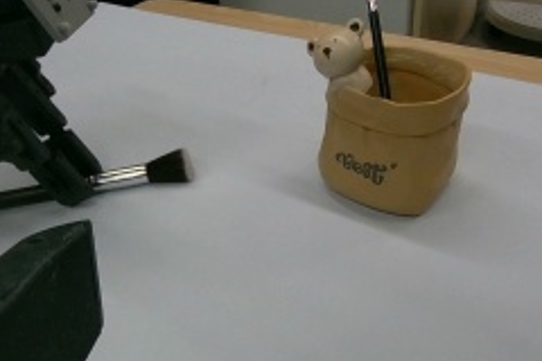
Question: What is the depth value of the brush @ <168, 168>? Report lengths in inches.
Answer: approximately 13.2 in

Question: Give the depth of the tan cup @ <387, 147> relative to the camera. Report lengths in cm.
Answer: approximately 26.3 cm

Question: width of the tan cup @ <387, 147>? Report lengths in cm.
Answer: approximately 7.2 cm

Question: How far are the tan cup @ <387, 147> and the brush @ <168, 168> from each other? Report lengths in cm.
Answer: approximately 15.2 cm

